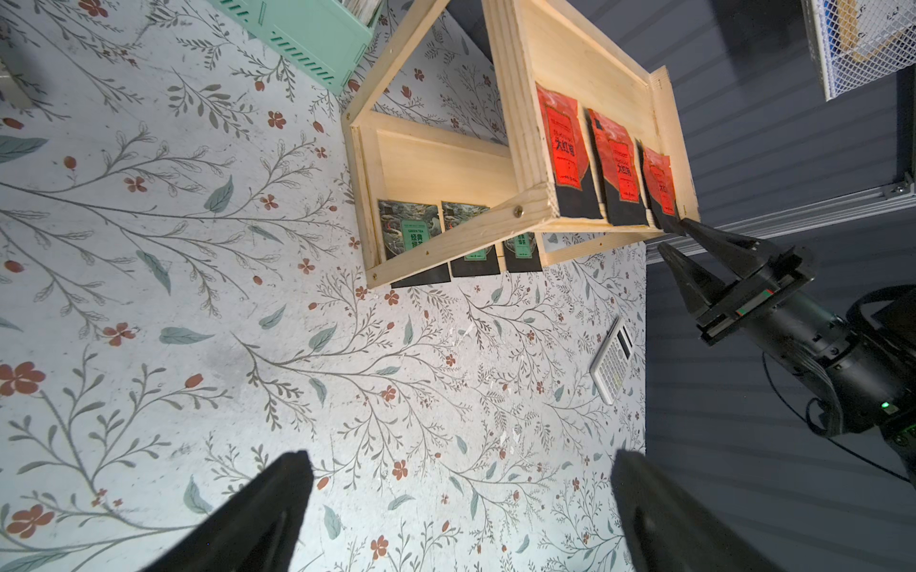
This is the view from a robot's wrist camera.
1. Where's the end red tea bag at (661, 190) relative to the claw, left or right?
right
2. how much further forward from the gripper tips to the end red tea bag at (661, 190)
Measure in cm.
Approximately 27.6 centimetres.
